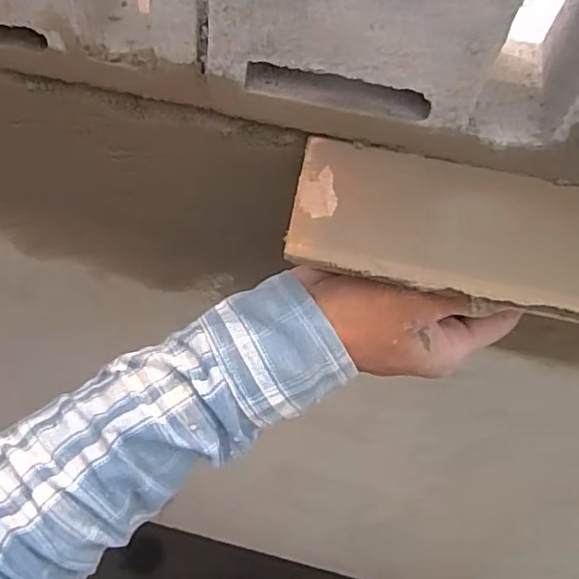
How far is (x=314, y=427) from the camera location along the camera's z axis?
70.0 centimetres

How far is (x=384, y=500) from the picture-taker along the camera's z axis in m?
0.88

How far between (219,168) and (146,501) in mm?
197

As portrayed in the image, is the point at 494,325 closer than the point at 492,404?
Yes

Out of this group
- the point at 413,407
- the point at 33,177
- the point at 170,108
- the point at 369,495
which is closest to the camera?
the point at 170,108

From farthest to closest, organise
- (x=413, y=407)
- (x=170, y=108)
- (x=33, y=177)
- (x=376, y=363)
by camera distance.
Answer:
(x=413, y=407), (x=33, y=177), (x=170, y=108), (x=376, y=363)

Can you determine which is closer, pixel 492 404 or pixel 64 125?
pixel 64 125

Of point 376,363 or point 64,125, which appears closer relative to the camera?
point 376,363

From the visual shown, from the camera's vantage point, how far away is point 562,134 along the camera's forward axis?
0.32m

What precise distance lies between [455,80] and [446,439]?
45.5 cm

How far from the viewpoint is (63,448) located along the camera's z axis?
1.005 feet

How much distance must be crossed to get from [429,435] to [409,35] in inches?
18.68

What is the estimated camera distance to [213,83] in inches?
12.66

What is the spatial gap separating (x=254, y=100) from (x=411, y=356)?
0.16 m

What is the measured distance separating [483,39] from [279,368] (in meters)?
0.18

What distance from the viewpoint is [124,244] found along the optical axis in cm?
45.6

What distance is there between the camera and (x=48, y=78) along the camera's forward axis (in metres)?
0.34

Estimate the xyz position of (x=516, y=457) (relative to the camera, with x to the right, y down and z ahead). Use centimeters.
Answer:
(23.1, 17.2, 66.6)

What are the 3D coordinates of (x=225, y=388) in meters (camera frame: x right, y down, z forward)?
(-0.033, 0.049, 0.302)

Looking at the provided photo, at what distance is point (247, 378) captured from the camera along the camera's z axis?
304 millimetres

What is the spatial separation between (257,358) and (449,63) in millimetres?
169

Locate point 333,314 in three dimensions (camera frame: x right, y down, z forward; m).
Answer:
(0.020, 0.011, 0.303)

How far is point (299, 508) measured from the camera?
100.9cm
